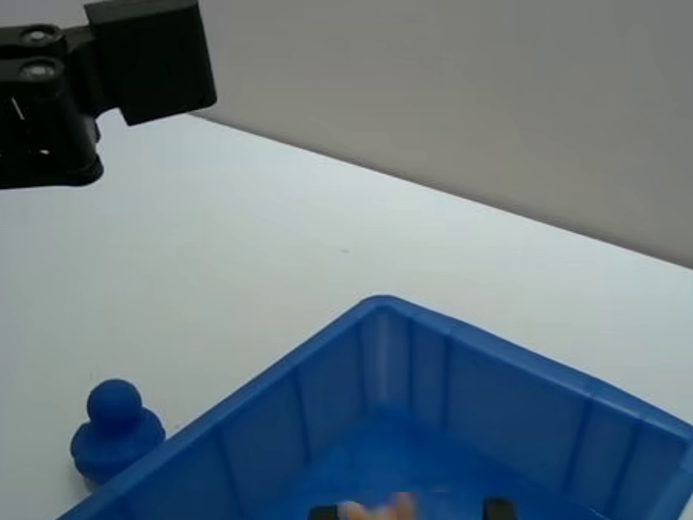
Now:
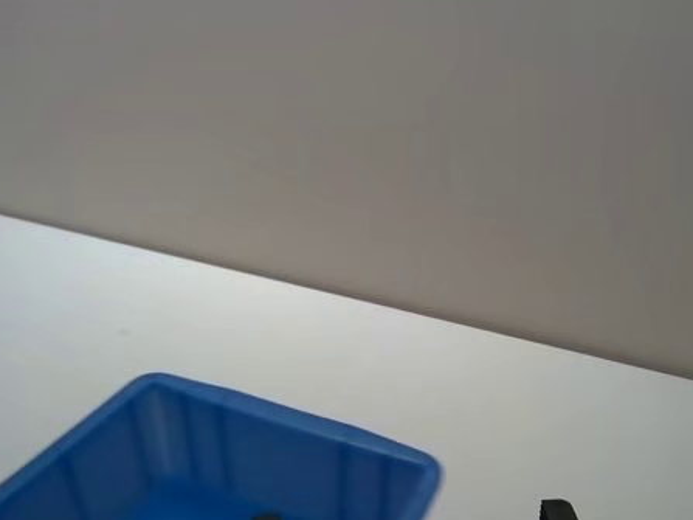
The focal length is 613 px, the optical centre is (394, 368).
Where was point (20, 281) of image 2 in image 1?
[254, 195]
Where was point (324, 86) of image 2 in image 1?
out of view
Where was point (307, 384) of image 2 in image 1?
[531, 325]
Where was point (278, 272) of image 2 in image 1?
[503, 201]
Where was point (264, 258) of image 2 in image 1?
[490, 184]
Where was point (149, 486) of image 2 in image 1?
[365, 412]
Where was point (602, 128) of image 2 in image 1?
out of view
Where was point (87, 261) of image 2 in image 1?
[314, 179]
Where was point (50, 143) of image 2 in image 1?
[289, 58]
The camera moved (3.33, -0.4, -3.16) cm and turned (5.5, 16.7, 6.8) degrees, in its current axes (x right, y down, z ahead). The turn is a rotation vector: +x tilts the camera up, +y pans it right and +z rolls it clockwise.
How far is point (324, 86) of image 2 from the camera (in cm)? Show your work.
Match in image 1: out of view, so can't triangulate
Depth by eye ≈ 49.0 cm
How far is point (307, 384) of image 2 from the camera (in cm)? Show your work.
Match in image 1: (531, 325)
Lens distortion: small
Corrected for the turn = (531, 325) rotated by (-5.5, -16.7, -6.8) degrees = (348, 379)
Disparity in x = 348 - 307 = 41 px
Pixels from centre = 348 - 394 = -46 px
Depth = (focal length * move right - pixels from centre * move ahead) / disparity = (613 * 3.33 - (-46) * (-3.16)) / 41 = (2041.29 - 145.36) / 41 = 1895.93 / 41 = 46.2 cm
